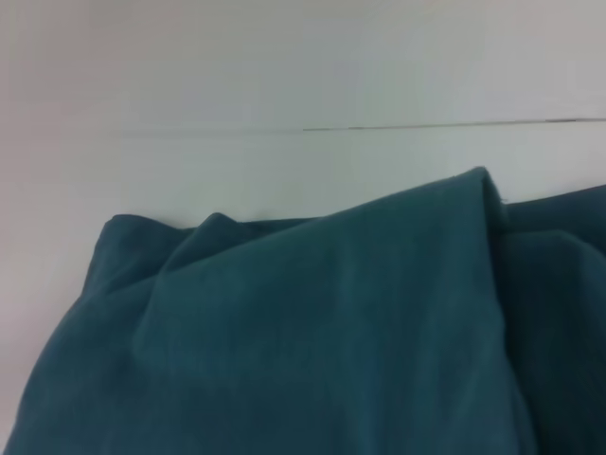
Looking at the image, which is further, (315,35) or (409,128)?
(315,35)

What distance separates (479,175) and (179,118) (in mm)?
226

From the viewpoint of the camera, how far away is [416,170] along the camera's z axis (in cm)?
30.7

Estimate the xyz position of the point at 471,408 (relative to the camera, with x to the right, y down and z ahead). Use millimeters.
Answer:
(61, 67, 219)

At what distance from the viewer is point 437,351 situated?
23.6cm

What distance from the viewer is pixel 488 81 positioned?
1.069 ft

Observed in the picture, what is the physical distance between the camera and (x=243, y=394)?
0.258 meters

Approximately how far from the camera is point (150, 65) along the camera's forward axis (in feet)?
1.542

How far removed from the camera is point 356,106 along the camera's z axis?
35.4 centimetres

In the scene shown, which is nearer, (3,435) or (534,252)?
(534,252)

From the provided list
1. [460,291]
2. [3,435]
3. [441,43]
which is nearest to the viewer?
[460,291]

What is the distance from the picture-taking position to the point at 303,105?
1.221 ft

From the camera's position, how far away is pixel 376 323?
25.3cm

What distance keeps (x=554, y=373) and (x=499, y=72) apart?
17.9cm

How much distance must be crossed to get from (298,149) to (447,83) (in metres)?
0.095

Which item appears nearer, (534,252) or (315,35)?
(534,252)

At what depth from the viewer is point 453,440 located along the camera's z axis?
0.216 m

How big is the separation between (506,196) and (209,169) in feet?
0.605

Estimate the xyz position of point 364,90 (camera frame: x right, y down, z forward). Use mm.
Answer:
(35, -87, 359)

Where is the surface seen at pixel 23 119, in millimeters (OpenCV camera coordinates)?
(-243, -94, 494)

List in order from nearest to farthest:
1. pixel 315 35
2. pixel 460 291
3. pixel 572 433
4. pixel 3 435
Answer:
1. pixel 572 433
2. pixel 460 291
3. pixel 3 435
4. pixel 315 35

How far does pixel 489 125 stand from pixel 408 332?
12.8 centimetres

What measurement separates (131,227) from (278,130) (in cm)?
10.9
